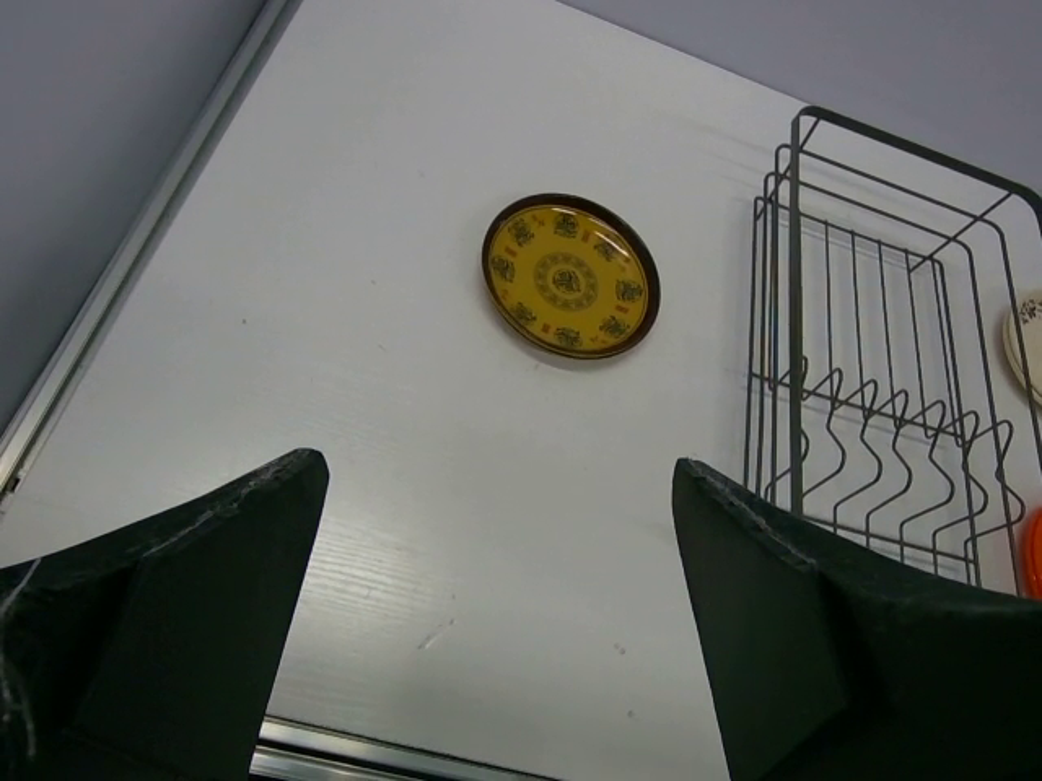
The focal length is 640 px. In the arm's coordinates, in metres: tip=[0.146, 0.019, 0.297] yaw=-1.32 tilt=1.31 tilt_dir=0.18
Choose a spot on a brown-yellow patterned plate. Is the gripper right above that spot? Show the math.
Brown-yellow patterned plate: pixel (570, 275)
Going straight down, the gripper lands at: (395, 602)
Error right in the image ≈ 0.119 m
Error up in the image ≈ 0.262 m
Image right, in the arm's axes = (cos(yaw), sin(yaw)) = (cos(-1.32), sin(-1.32)) = (0.248, -0.969)
Image up, in the arm's axes = (-sin(yaw), cos(yaw)) = (0.969, 0.248)
Move = error right × image right + error up × image up = 0.119 × (0.248, -0.969) + 0.262 × (0.969, 0.248) = (0.283, -0.050) m
New position = tip + move = (0.146, 0.019) + (0.283, -0.050) = (0.429, -0.031) m
Length of the move = √(0.283² + (-0.050)²) = 0.287 m
Lined up (within 0.02 m)? 0.287 ≥ 0.02, so no
